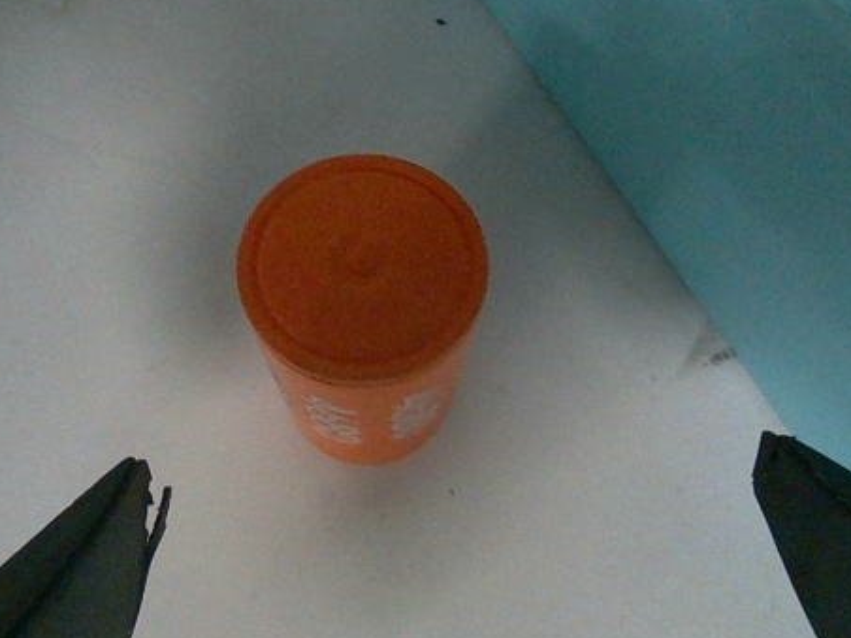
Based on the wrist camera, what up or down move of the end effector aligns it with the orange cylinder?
0.9 cm up
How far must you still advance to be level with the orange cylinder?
approx. 4.7 cm
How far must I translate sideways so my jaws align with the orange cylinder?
0.8 cm to the left
